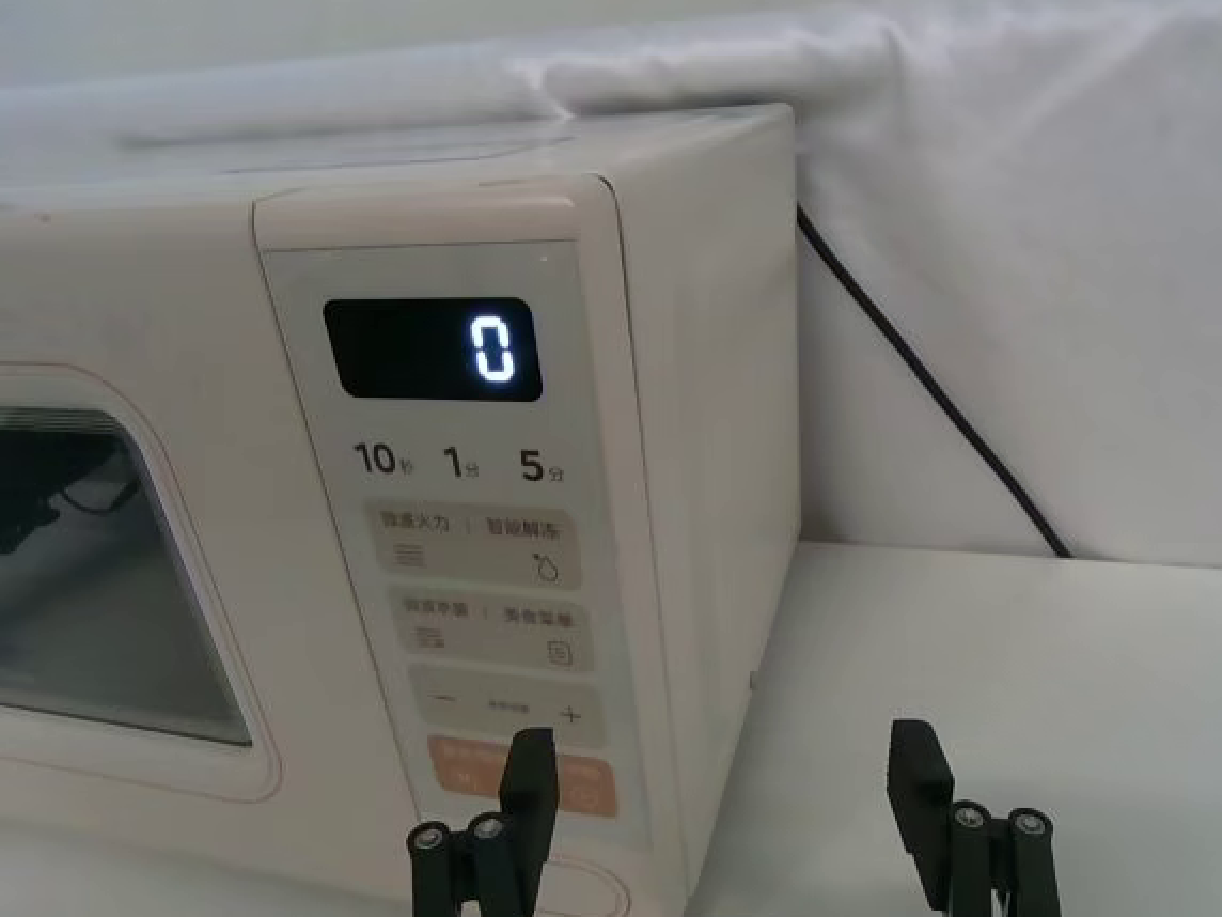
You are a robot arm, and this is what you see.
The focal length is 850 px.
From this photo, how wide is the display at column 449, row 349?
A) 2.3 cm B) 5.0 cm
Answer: A
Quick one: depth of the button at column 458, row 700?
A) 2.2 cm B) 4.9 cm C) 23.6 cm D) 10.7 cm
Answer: C
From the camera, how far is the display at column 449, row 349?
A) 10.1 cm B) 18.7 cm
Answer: B
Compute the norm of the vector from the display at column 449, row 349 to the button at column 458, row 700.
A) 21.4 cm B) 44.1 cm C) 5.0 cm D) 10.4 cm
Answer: D
